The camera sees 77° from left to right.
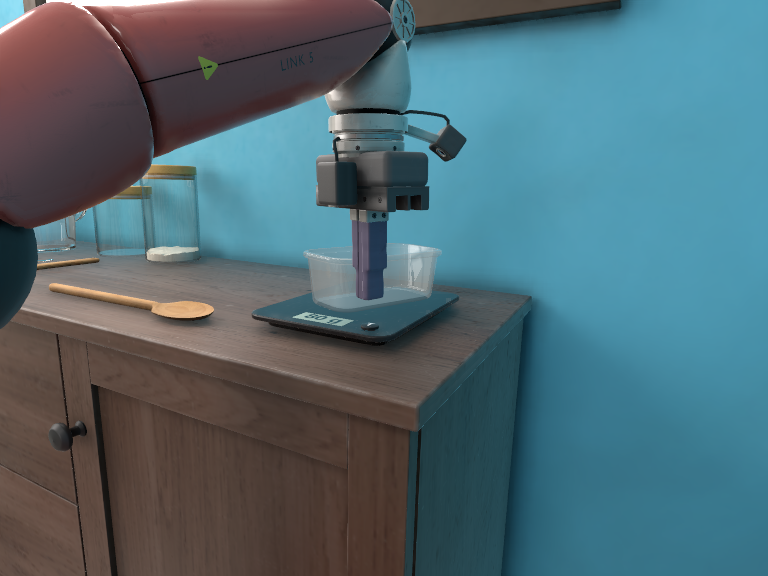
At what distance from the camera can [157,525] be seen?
1.825 feet

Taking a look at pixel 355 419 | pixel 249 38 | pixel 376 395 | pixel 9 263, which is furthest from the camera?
pixel 355 419

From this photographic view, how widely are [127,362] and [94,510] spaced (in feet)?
0.76

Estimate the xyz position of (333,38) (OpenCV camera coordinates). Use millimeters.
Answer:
(-34, -169, 326)

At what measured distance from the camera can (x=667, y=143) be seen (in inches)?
23.67

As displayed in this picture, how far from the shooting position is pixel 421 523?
41.0 cm

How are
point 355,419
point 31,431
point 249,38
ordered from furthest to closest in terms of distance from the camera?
point 31,431 → point 355,419 → point 249,38

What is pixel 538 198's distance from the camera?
2.242ft

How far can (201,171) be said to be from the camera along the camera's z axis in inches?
38.33

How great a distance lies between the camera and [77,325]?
0.53 m

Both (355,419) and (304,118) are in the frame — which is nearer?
(355,419)

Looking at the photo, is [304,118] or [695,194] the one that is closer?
[695,194]

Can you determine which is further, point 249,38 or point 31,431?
point 31,431

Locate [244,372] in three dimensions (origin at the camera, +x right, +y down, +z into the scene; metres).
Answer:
(-0.121, 0.073, 0.419)

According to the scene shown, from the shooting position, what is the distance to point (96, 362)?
542mm

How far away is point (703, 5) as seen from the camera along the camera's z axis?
0.56 meters

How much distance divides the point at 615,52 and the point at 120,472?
0.80 m

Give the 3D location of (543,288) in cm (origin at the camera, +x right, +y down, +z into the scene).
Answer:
(23.2, 0.1, 70.2)

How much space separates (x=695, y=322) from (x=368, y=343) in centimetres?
44.7

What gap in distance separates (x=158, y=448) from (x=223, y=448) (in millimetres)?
103

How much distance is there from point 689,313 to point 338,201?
1.631 ft

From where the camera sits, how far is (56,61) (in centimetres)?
20.6

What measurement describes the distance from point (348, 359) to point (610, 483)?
507 millimetres
